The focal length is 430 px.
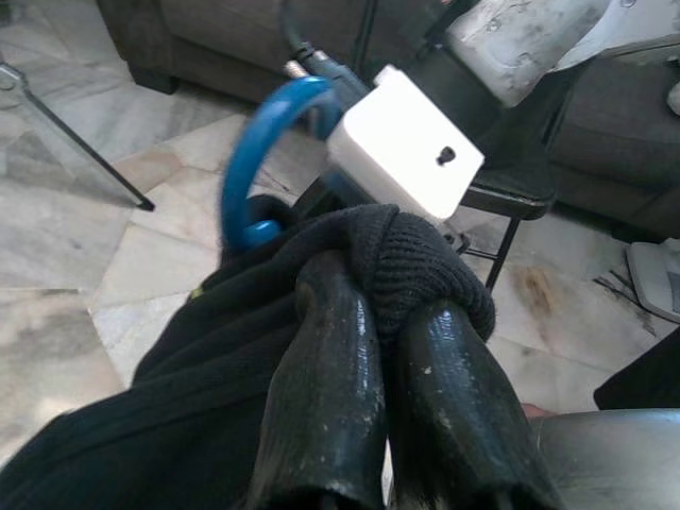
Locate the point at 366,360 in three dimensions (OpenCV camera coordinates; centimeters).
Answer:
(0.4, 1.5, 6.1)

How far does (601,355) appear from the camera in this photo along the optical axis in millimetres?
1017

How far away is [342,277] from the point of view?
76 mm

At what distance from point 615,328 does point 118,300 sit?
1183 millimetres

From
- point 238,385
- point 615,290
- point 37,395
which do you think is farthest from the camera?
point 615,290

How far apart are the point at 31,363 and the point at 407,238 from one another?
912 mm

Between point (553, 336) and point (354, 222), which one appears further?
point (553, 336)

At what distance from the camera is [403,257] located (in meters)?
0.075

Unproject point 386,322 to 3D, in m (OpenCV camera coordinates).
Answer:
(0.007, 0.011, 0.069)

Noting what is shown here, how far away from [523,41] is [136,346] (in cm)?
84.3

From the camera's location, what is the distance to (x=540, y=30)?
15.8 cm

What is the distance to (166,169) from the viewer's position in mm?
1091

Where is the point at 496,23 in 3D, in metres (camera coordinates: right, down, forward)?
(0.059, -0.088, 0.158)

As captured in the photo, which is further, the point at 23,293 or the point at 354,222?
the point at 23,293

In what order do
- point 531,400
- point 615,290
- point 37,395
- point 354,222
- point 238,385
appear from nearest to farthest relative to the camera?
point 354,222, point 238,385, point 37,395, point 531,400, point 615,290

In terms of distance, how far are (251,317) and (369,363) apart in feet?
0.194

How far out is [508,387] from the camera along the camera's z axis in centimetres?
6.2

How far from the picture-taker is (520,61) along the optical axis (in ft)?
0.534

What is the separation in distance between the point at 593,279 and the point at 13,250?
1.415 meters

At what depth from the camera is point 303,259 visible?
0.098 metres

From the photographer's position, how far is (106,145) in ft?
3.604

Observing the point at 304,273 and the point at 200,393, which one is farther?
the point at 200,393

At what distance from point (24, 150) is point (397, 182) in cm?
123.4
